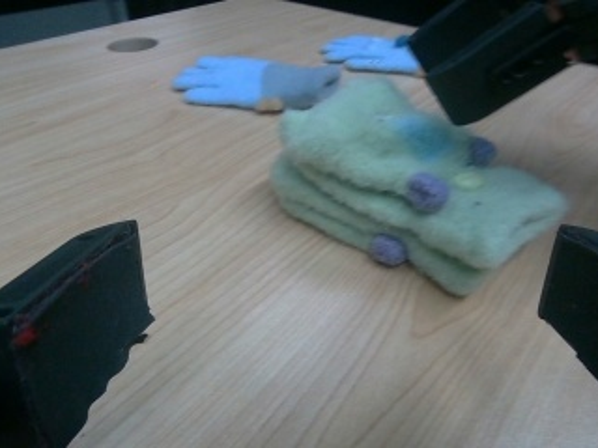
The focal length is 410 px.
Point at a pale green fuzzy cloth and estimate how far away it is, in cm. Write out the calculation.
Position in the image: (363, 142)
Edges: (285, 112), (507, 257)
Size in the image = √((507 - 285)² + (257 - 112)²) = 265 px
Real size ≈ 10.7 cm
Distance = focal length × real size / size in the image = 410 × 10.7 / 265 = 16.6 cm
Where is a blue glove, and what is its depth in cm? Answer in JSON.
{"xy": [369, 53], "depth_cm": 36.8}
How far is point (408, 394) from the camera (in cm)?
13.1
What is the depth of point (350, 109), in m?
0.176
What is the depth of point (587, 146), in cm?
26.1
